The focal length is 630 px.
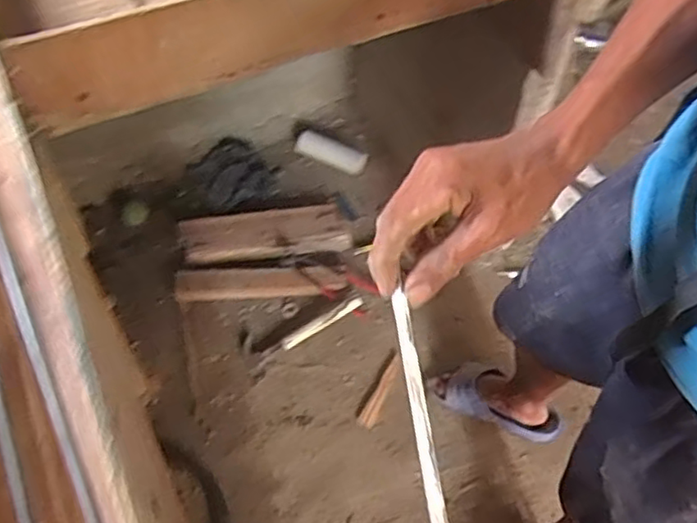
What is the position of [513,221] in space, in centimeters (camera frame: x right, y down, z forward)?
(10.2, -2.4, 39.0)

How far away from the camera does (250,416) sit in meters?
1.315

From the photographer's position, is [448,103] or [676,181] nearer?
[676,181]

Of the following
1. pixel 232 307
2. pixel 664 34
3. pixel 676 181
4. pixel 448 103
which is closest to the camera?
pixel 664 34

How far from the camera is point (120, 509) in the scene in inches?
11.40

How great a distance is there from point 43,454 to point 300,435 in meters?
0.965

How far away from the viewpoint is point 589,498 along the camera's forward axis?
0.702m

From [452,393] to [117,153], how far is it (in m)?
1.031

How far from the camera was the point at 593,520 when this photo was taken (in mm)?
697

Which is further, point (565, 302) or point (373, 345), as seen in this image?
point (373, 345)

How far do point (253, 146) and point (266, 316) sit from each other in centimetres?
52.6

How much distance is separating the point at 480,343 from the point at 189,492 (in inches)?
26.21

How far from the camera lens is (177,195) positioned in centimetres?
164.4

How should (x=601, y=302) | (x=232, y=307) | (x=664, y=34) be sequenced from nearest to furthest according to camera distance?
(x=664, y=34) → (x=601, y=302) → (x=232, y=307)

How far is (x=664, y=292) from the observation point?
1.598 ft

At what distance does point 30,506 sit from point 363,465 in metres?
0.975

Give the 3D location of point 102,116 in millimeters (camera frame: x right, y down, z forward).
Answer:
(-286, -168, 733)

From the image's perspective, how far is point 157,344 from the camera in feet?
4.616

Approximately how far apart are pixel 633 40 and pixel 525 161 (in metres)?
0.103

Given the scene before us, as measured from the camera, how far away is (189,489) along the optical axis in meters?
1.225

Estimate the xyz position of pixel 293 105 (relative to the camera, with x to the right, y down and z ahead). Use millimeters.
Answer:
(-154, -441, 1786)

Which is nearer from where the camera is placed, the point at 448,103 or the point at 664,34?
the point at 664,34

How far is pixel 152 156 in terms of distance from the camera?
5.528ft
